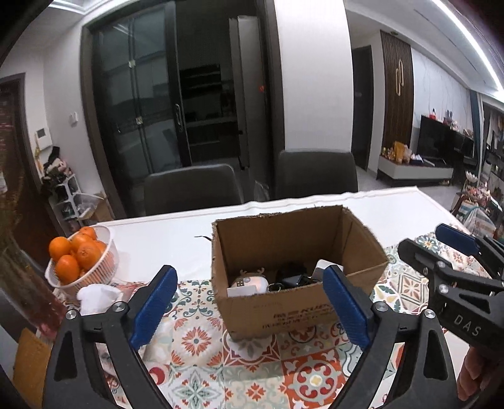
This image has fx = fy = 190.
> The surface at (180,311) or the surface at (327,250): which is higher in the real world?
the surface at (327,250)
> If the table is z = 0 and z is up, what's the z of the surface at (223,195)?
0.017 m
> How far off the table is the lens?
0.323 m
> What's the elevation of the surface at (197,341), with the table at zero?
0.000 m
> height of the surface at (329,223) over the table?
0.116 m
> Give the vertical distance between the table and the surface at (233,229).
0.133 m
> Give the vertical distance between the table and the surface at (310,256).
0.037 m
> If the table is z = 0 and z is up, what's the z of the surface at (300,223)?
0.126 m
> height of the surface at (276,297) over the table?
0.137 m
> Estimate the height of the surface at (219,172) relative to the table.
0.094 m
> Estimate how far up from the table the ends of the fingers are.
0.223 m
